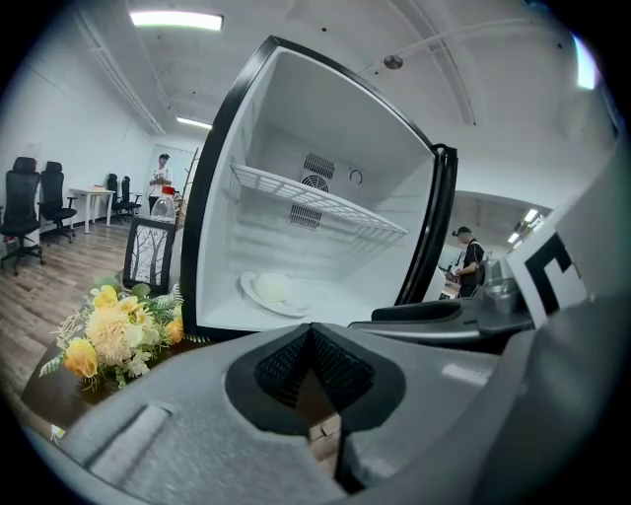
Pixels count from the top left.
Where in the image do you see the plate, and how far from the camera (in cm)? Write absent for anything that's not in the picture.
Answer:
(x=261, y=300), 25 cm
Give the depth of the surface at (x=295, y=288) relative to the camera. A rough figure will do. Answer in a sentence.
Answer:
I'd estimate 35 cm.
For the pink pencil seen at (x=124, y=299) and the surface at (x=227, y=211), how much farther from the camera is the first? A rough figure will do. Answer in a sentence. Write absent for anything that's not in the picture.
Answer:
absent
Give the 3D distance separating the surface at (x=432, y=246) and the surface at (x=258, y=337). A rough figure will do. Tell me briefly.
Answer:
35 cm
